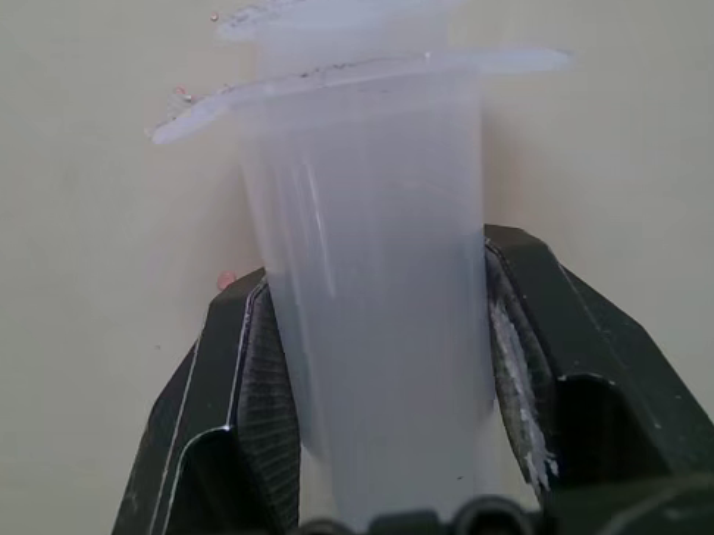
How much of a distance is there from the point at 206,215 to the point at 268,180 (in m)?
0.035

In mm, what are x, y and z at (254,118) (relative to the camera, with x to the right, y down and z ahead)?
(-13, -20, 74)

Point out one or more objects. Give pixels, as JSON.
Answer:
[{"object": "clear barrel", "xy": [368, 279]}]

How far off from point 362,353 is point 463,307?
0.61 inches

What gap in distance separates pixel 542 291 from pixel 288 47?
0.044 m

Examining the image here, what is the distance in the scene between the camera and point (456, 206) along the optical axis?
0.256 ft

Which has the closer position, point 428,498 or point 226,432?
point 226,432

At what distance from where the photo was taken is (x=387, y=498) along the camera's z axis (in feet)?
0.292

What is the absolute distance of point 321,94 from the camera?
0.072m

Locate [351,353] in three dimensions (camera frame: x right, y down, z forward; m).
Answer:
(-0.001, 0.012, 0.083)

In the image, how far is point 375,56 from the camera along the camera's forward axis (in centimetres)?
7.3

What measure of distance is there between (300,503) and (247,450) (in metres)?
0.022

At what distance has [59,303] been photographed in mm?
112

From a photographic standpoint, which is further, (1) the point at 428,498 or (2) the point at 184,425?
(1) the point at 428,498

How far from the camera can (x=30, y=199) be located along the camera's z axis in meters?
0.108

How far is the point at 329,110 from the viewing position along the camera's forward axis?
73 millimetres

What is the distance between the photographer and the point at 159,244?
0.110 meters
